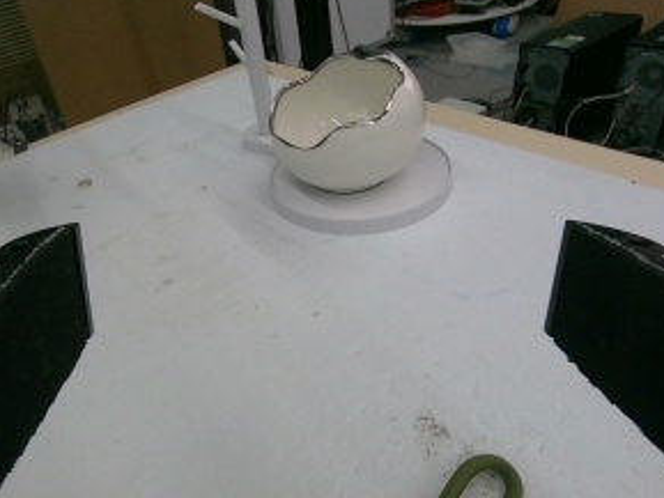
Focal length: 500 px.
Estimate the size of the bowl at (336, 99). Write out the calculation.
True size ~ 12.7 cm
Edges: (281, 165), (417, 83)
Apparent size = sqrt((417 - 281)**2 + (165 - 83)**2) = 159 px
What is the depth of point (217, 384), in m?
0.30
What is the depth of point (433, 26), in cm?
291.5
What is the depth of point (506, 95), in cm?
207.9
